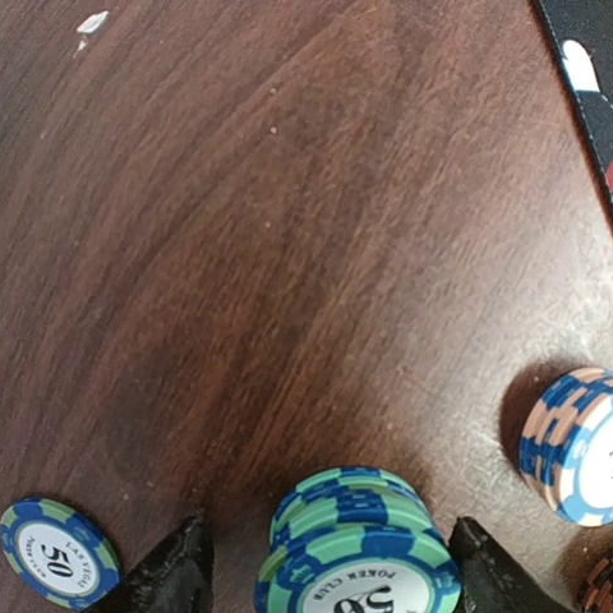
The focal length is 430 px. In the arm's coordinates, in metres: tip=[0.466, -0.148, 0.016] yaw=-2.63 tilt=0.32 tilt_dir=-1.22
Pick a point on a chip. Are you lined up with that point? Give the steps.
Chip: pixel (59, 552)
Spot straight below the gripper: (329, 542)
Gap right in the picture ≈ -0.074 m
Gap up in the picture ≈ -0.012 m
Picture right, in the arm's axes = (cos(yaw), sin(yaw)) = (cos(-2.63), sin(-2.63)) = (-0.872, -0.490)
Picture up, in the arm's axes = (-sin(yaw), cos(yaw)) = (0.490, -0.872)
Move = gap right × picture right + gap up × picture up = -0.074 × (-0.872, -0.490) + (-0.012) × (0.490, -0.872) = (0.059, 0.047) m
New position = tip + move = (0.466, -0.148) + (0.059, 0.047) = (0.525, -0.101) m
Distance to move = √(0.059² + 0.047²) = 0.075 m
Lined up (within 0.02 m)? 0.075 ≥ 0.02, so no
